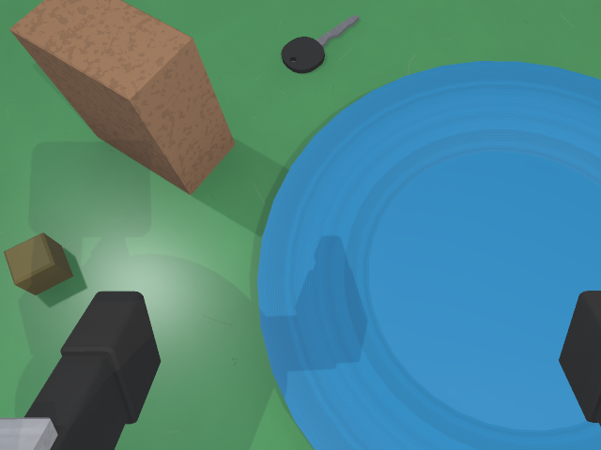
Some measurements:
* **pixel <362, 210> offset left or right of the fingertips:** right: 0.6 cm
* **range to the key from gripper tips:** 25.7 cm
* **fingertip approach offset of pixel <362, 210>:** 15.7 cm
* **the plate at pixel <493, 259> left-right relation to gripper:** right
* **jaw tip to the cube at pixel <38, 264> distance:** 21.0 cm
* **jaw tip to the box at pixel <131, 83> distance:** 16.2 cm
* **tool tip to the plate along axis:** 13.6 cm
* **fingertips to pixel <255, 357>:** 15.9 cm
